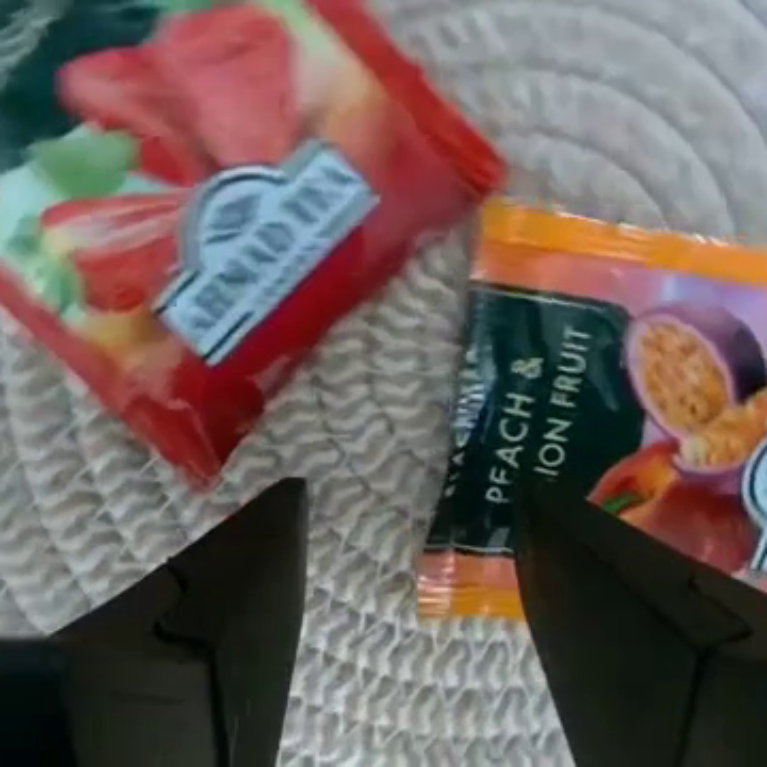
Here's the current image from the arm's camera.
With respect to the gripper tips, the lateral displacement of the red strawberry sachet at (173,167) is 33mm to the left.
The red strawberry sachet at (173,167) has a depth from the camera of 90mm.
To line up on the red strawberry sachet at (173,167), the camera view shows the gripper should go up.
